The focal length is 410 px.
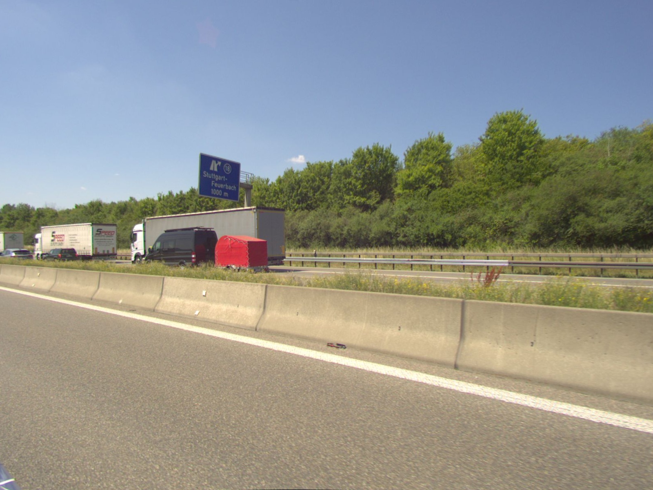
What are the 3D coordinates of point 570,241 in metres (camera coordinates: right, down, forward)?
(17.49, -0.24, 30.77)

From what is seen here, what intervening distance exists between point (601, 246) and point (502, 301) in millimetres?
28852

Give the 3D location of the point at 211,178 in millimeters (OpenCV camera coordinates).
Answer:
(-9829, -5489, 34086)

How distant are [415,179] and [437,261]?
62.6 feet

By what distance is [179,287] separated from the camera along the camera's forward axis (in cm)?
889

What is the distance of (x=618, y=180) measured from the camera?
1179 inches

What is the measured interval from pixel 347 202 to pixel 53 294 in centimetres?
3623

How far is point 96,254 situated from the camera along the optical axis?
3922cm

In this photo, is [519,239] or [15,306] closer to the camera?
[15,306]

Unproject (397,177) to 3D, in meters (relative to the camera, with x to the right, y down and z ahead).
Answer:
(7.58, -7.08, 44.72)

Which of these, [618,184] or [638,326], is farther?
[618,184]

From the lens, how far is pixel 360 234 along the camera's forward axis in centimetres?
4036

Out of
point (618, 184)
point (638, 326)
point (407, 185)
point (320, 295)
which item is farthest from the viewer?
point (407, 185)

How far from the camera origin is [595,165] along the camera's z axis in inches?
1345

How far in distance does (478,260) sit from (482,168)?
1599cm

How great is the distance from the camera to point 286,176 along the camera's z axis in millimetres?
58366

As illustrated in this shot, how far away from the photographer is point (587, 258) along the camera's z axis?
83.4ft

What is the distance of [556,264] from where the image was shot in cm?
2205

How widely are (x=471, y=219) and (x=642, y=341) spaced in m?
32.9

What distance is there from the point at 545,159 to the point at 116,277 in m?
37.5

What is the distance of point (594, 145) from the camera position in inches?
1546

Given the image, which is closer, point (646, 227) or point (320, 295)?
point (320, 295)

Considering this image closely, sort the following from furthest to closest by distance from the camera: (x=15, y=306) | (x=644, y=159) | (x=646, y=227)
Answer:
(x=644, y=159) → (x=646, y=227) → (x=15, y=306)
